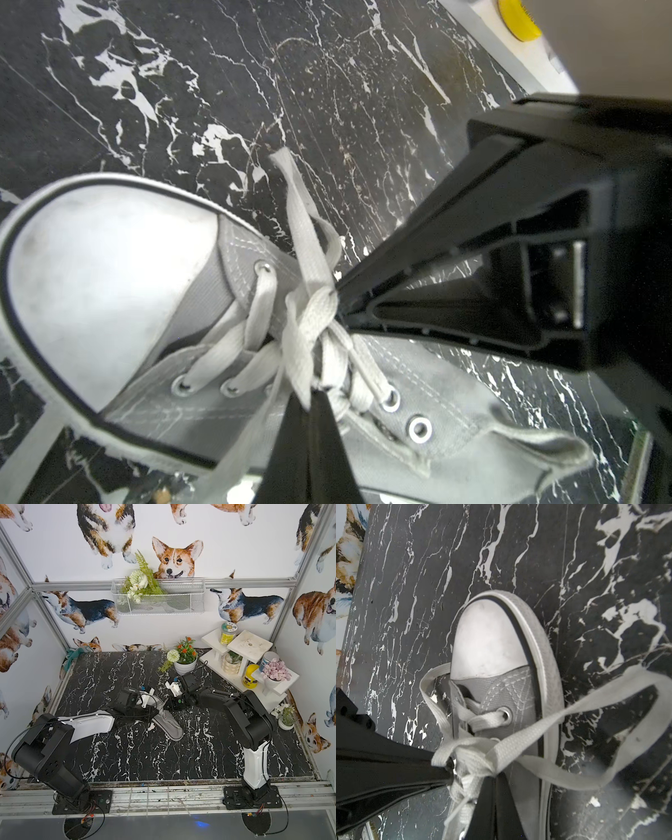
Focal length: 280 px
<question>Say how far the rubber toe cap at column 102, row 279 is from the spot at pixel column 159, row 430.</question>
<answer>Roughly 5.6cm</answer>
<question>How far is the spot at pixel column 358, row 125 from where the picture was taken?</question>
<answer>Roughly 20.9cm</answer>
<question>Measure how far the spot at pixel column 257, row 58 and the knot at column 318, row 322 are from each other.</question>
<answer>Roughly 16.4cm</answer>
